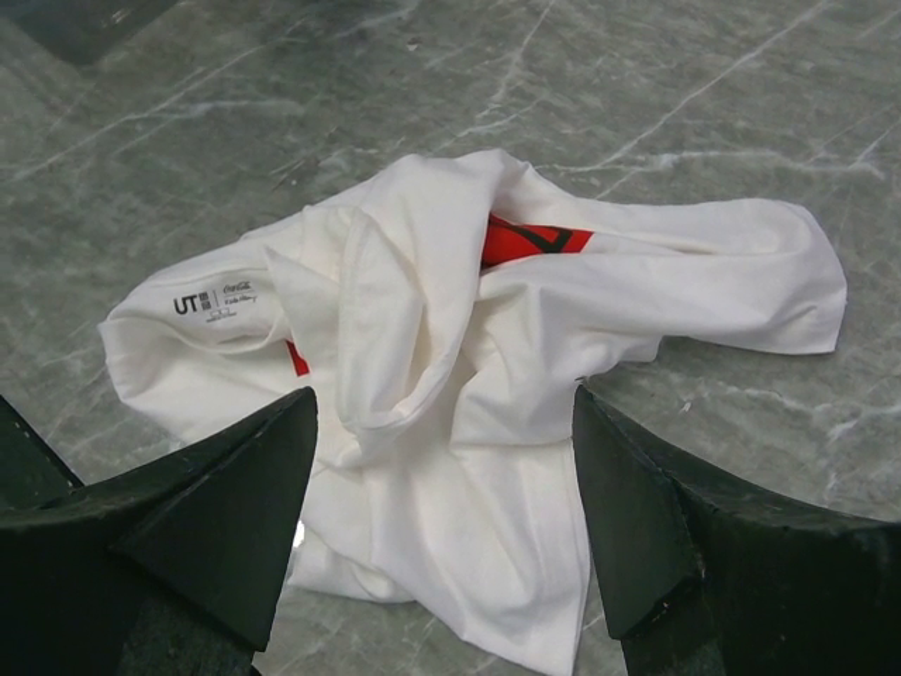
[INFO] remaining TCP advance to the white cloth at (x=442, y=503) (mm): 50
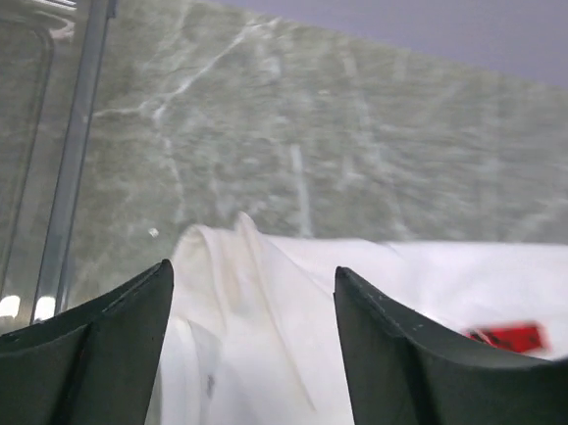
[INFO] remaining TCP advance to the white cloth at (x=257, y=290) (mm): 92
